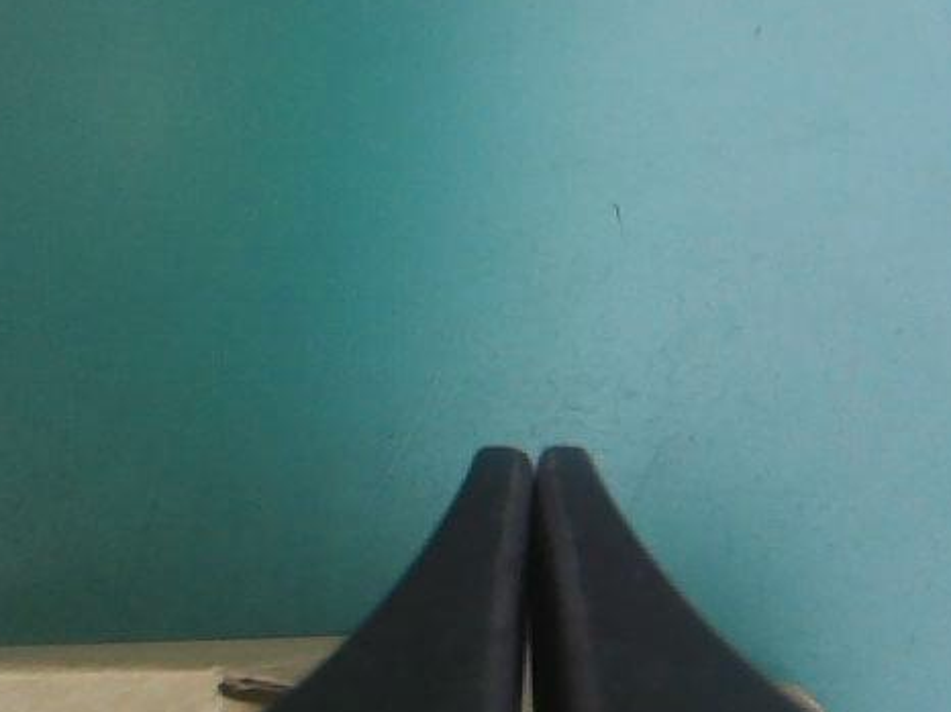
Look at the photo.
**gap between jaw tips and the bare cover seen at <686, 119>? Answer in a sentence.**
Distance from the claw tips to the bare cover seen at <686, 119> is estimated at 11.0 in.

